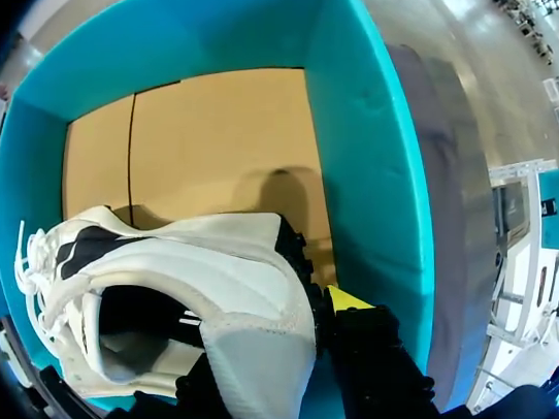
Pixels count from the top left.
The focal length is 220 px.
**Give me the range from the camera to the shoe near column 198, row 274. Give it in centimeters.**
7.1 centimeters

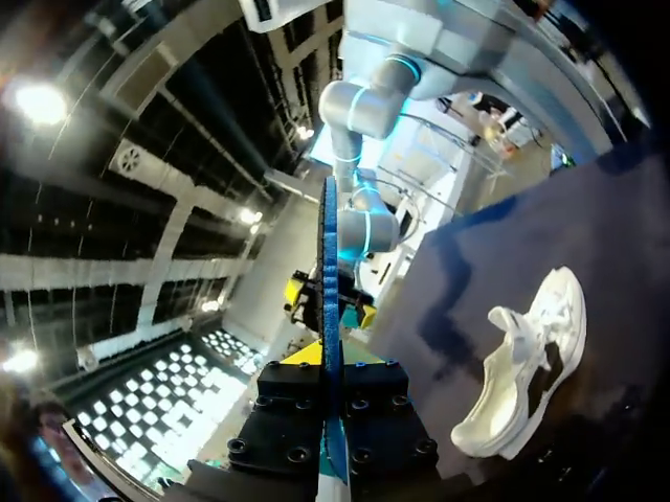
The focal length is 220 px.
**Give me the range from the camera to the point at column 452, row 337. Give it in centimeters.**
46.8 centimeters

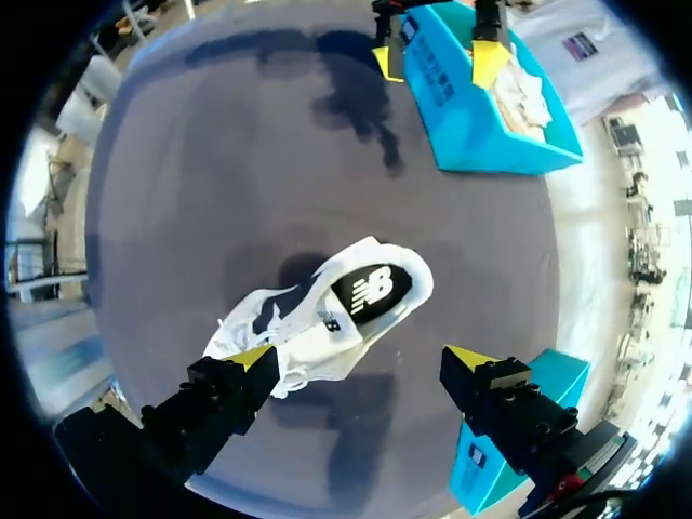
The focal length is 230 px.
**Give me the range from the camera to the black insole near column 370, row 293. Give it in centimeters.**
25.8 centimeters

